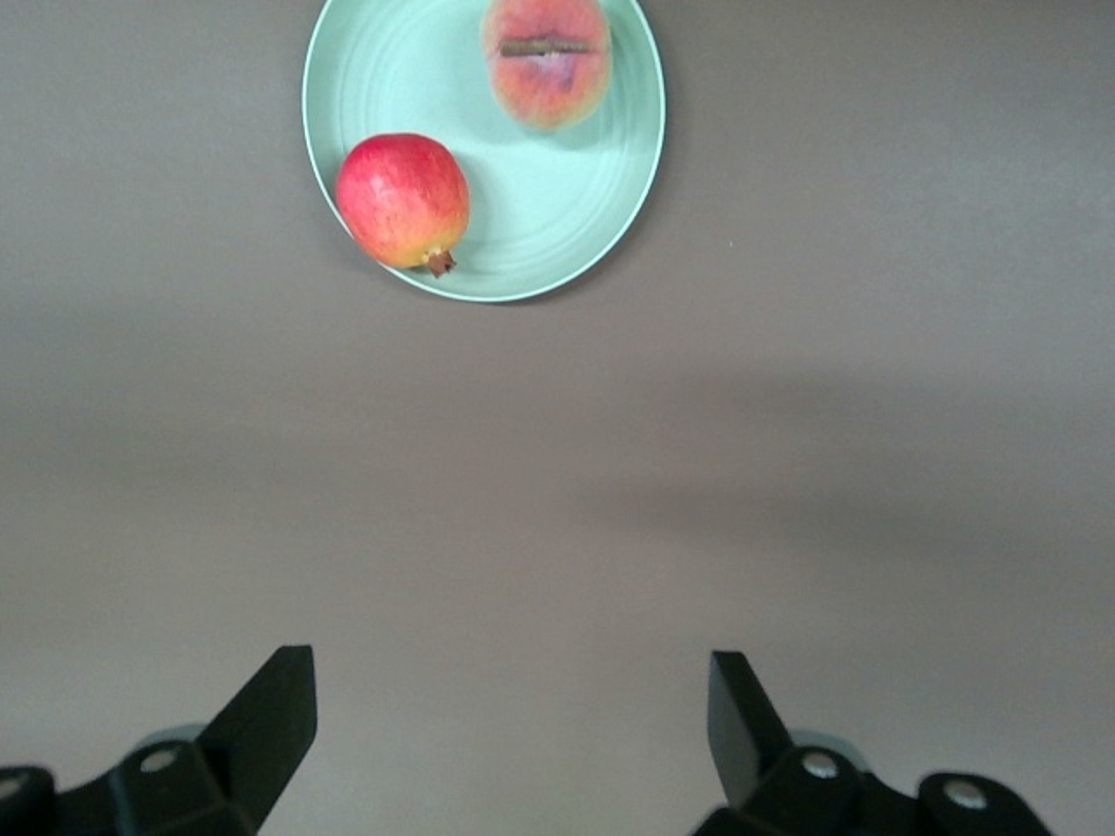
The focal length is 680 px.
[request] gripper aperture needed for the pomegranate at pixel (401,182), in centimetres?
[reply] 7.6 centimeters.
